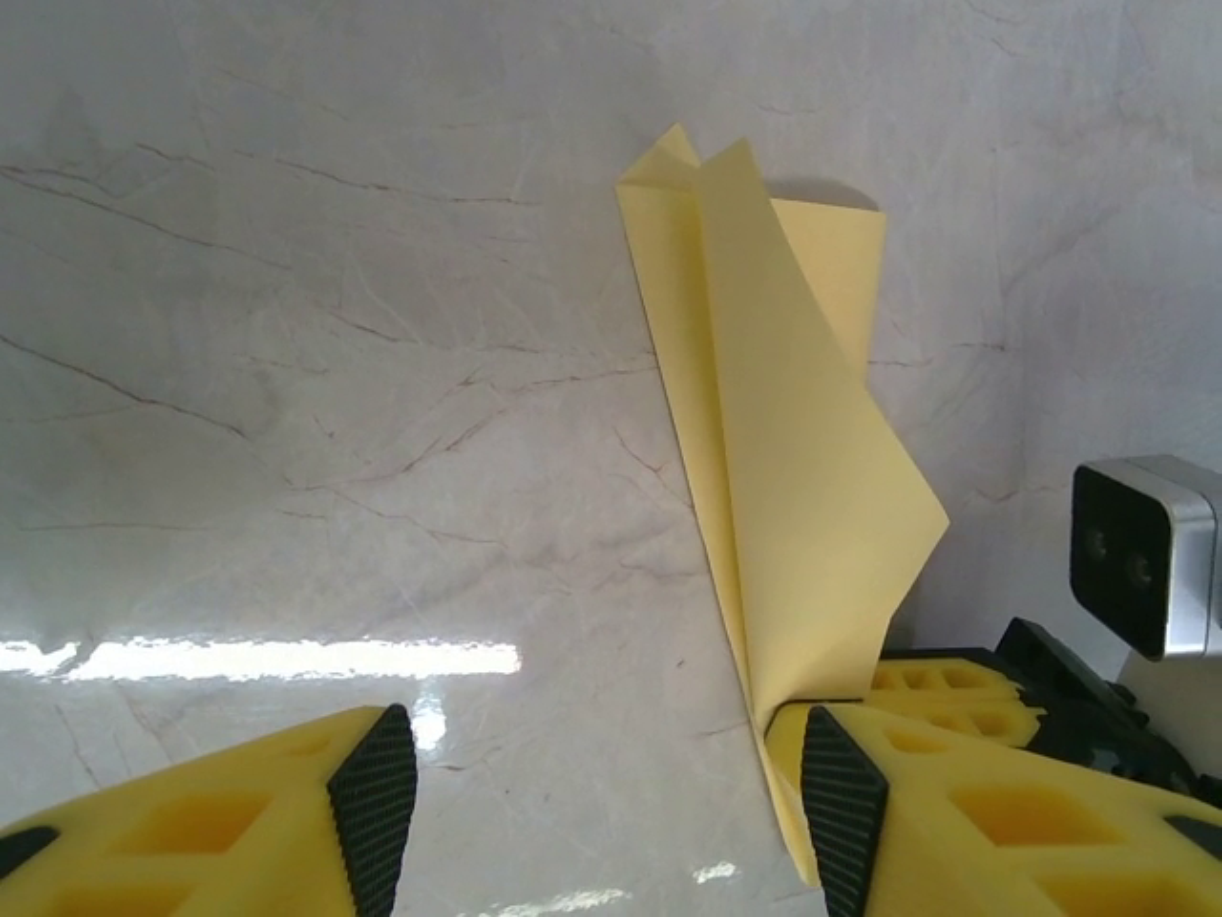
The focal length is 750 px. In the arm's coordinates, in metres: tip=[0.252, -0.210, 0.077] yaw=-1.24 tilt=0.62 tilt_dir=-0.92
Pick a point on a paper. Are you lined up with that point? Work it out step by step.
Paper: pixel (821, 516)
Spot straight below the gripper: (420, 576)
Offset right in the image ~ 0.085 m
Offset up in the image ~ 0.001 m
Image right, in the arm's axes = (cos(yaw), sin(yaw)) = (cos(-1.24), sin(-1.24)) = (0.325, -0.946)
Image up, in the arm's axes = (-sin(yaw), cos(yaw)) = (0.946, 0.325)
Move = offset right * image right + offset up * image up = 0.085 * (0.325, -0.946) + 0.001 * (0.946, 0.325) = (0.029, -0.080) m
Target = tip + move = (0.252, -0.210) + (0.029, -0.080) = (0.281, -0.290) m
Distance to move = sqrt(0.029**2 + (-0.080)**2) = 0.085 m
Lined up (within 0.02 m)? 0.085 >= 0.02, so no
